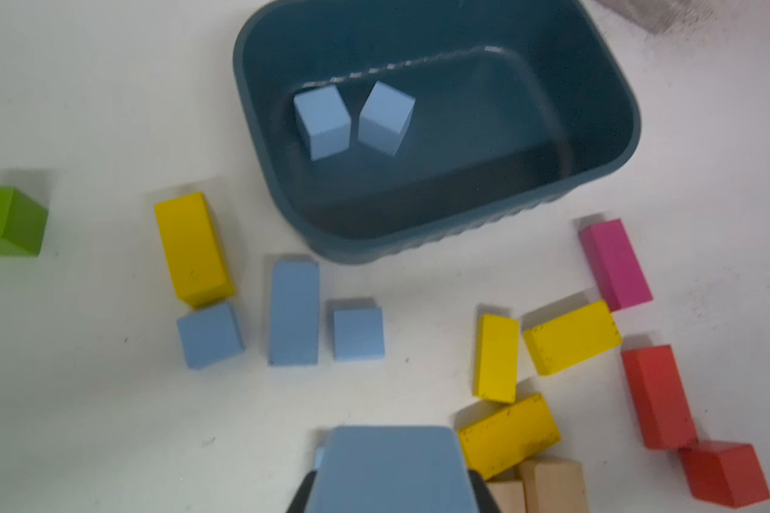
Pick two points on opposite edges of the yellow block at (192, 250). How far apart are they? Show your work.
Real size ≈ 2.9 cm
Opposite edges: (167, 259), (218, 242)
Size in the image = √((218 - 167)² + (259 - 242)²) = 54 px
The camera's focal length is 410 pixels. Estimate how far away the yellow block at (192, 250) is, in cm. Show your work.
Depth = focal length × real size / size in the image = 410 × 2.9 / 54 = 22.0 cm
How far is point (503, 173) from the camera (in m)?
0.31
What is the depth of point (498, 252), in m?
0.30
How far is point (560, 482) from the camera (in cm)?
22.8
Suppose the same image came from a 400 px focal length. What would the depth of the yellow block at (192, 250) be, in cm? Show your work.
Depth = focal length × real size / size in the image = 400 × 2.9 / 54 = 21.5 cm
